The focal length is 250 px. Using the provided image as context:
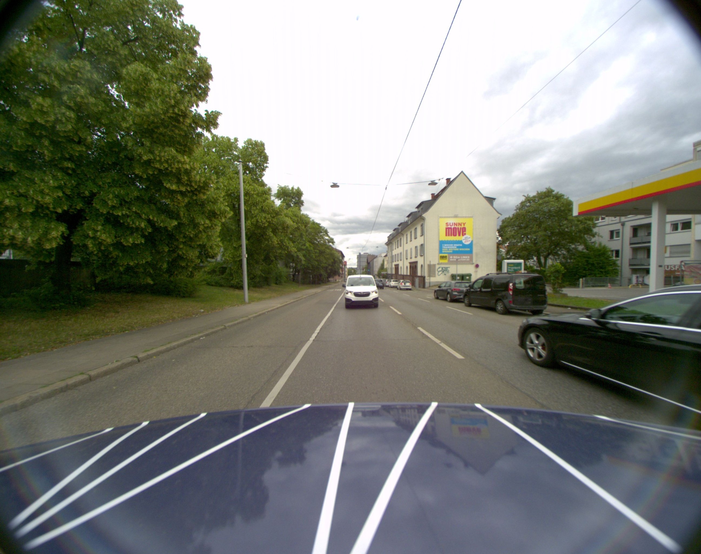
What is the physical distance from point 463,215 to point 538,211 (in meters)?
12.1

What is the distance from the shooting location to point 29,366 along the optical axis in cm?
458

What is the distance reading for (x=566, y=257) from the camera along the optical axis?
37045mm

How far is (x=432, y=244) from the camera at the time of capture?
117ft

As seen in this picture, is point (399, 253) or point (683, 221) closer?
point (683, 221)

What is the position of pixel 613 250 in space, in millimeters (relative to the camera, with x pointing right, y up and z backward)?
(36333, 4131, -34193)

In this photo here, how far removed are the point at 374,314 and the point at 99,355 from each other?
8.24 m

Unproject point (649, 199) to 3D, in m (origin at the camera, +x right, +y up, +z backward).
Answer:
(14.03, 3.76, -11.60)

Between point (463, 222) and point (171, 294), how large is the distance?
35.1 metres

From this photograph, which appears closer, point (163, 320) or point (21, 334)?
point (21, 334)

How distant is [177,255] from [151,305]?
4.07 m

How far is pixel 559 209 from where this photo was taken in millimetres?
30888

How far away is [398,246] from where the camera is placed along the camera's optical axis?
58.6 metres

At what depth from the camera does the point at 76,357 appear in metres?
5.09

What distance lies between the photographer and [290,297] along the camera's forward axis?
20.4m

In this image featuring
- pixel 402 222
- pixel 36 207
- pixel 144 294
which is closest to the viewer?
pixel 36 207

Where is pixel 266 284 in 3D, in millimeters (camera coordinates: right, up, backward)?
(-8659, -493, -24923)

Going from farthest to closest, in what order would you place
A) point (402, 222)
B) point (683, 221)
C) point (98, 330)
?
point (402, 222) > point (683, 221) > point (98, 330)

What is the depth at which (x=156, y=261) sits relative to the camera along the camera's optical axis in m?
8.56

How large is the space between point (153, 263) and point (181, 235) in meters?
1.59

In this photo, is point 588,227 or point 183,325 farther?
point 588,227

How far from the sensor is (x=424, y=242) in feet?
119

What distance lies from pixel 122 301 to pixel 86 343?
6065mm
